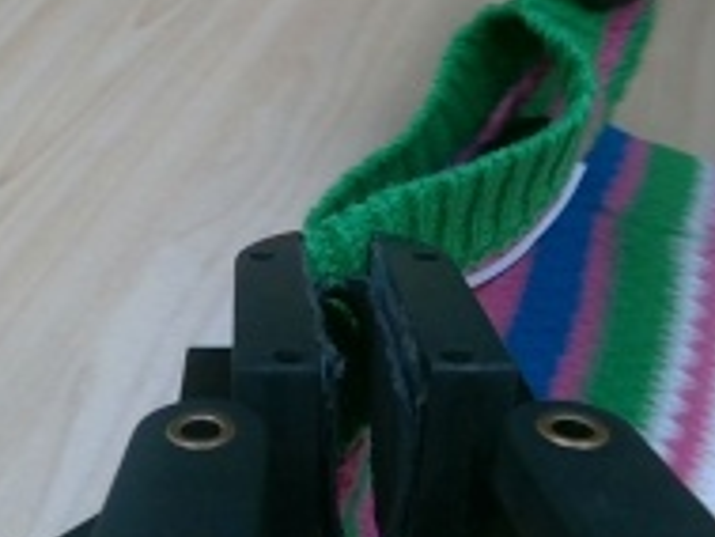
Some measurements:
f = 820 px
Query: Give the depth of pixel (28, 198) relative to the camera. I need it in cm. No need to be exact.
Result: 24 cm
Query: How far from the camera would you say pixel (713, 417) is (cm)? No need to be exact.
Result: 18 cm
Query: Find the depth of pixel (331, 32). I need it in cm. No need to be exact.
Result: 27 cm
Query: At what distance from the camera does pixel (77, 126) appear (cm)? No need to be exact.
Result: 25 cm
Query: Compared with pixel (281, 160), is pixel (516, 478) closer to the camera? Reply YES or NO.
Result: YES
